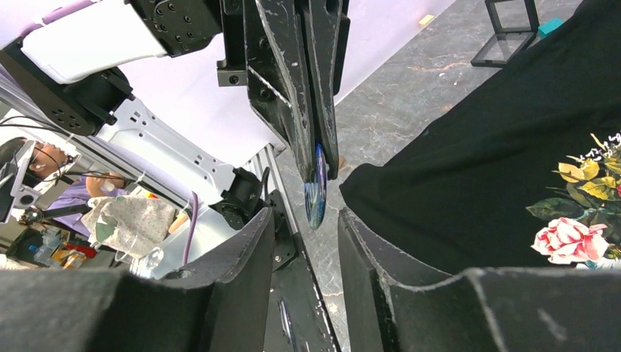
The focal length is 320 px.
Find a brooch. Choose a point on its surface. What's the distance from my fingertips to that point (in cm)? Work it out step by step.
Where the fingertips would meet: pixel (305, 212), depth: about 15.0 cm
Brooch: pixel (315, 189), depth: about 14.8 cm
Ahead = object depth - fingertip depth = 14.8 - 15.0 = -0.2 cm
Right of the fingertips: about 0.5 cm
Down from the fingertips: about -1.1 cm
Straight-line distance = sqrt(ahead^2 + right^2 + down^2) = sqrt((-0.2)^2 + 0.5^2 + (-1.1)^2) = 1.2 cm
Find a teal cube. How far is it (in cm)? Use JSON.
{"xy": [551, 25], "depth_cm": 46.0}
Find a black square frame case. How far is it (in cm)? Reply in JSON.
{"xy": [510, 30], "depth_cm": 52.6}
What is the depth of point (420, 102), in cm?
57.8
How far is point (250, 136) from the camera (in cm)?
85.3
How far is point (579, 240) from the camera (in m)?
0.31
